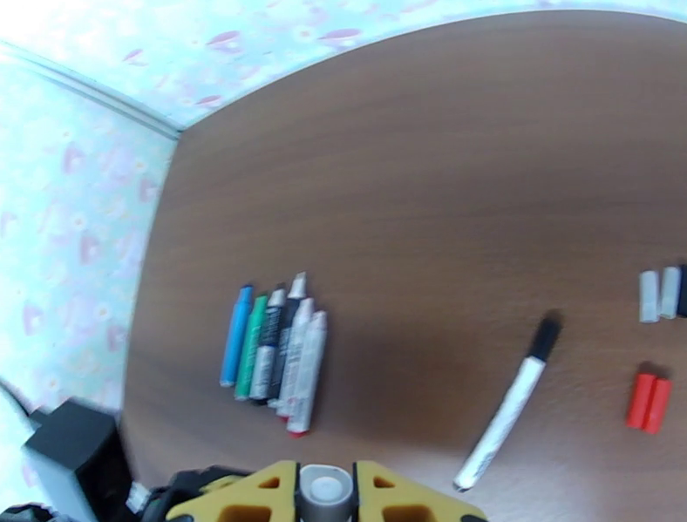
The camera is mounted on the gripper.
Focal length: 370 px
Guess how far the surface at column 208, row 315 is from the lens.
46.3 cm.
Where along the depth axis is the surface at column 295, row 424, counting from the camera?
32.2 cm.
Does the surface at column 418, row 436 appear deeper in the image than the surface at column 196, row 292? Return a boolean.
False
